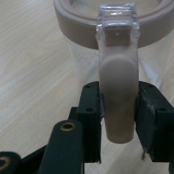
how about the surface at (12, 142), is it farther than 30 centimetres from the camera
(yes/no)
No.
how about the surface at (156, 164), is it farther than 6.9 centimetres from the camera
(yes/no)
Yes.
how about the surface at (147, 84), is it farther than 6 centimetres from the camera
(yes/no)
Yes.
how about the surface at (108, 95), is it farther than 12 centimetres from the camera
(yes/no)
No.
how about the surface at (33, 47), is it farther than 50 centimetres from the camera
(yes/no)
No.
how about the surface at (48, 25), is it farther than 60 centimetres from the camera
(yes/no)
No.
